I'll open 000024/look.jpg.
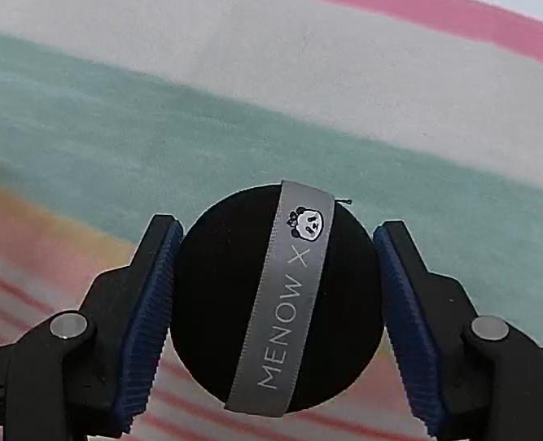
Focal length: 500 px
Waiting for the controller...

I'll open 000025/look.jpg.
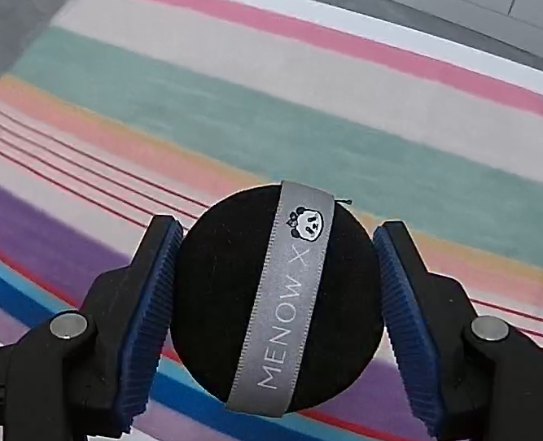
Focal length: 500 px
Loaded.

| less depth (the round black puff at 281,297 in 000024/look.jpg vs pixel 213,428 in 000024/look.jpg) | round black puff at 281,297 in 000024/look.jpg |
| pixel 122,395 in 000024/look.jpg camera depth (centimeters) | 7.4 |
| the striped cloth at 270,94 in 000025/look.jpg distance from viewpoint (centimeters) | 45.1 |
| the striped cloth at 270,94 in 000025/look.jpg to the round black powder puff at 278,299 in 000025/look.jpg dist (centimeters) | 36.7 |
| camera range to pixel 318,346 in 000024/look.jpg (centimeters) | 11.0 |
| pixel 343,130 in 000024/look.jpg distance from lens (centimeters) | 23.4 |
